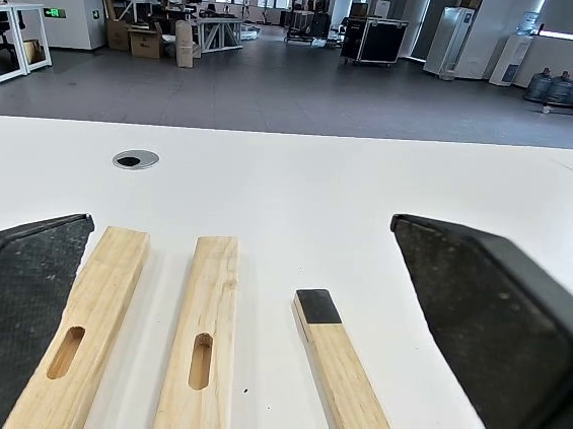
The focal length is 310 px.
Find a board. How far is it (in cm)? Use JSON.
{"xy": [351, 399], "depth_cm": 16.1}
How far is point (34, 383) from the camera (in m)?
0.150
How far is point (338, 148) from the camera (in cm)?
49.9
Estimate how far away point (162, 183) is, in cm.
36.4
